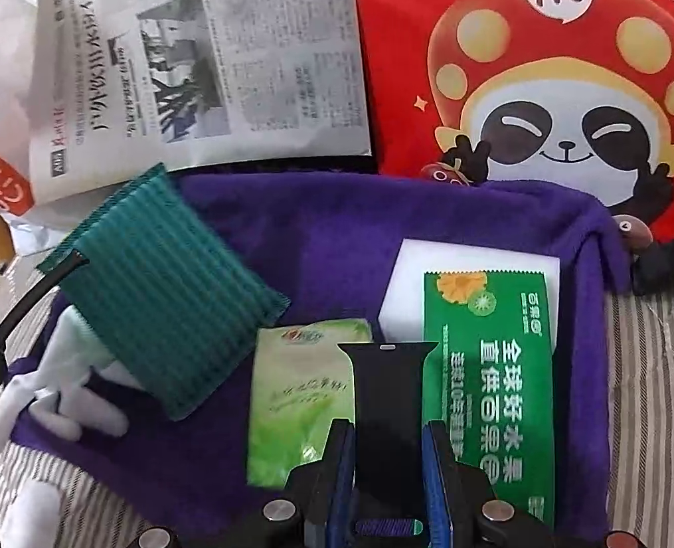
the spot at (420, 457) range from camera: 11.3cm.
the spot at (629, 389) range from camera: 16.3cm.
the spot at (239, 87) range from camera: 23.8cm.
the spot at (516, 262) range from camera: 17.8cm.
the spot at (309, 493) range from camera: 8.2cm.
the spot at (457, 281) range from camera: 17.6cm.
